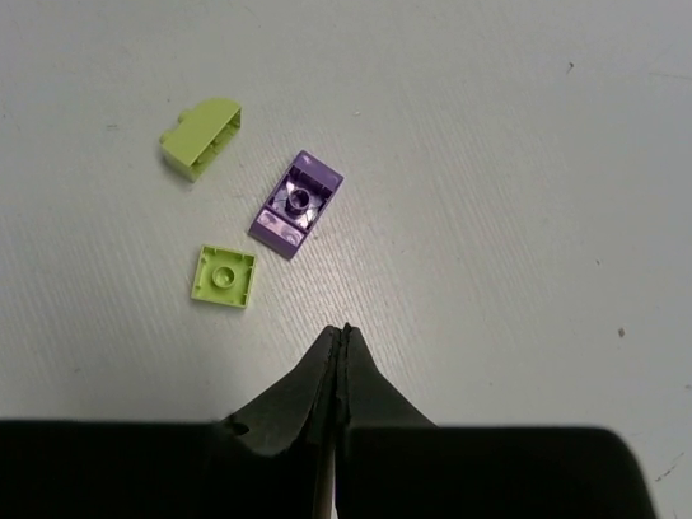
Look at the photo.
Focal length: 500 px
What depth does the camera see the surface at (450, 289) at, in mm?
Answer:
338 millimeters.
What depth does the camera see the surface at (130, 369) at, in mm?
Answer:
290 millimeters.
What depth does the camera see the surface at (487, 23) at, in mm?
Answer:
371 millimeters.
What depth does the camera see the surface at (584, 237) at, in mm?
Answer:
365 millimeters.
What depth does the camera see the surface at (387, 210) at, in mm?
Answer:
336 millimeters.
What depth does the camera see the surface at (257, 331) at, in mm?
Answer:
308 millimeters.
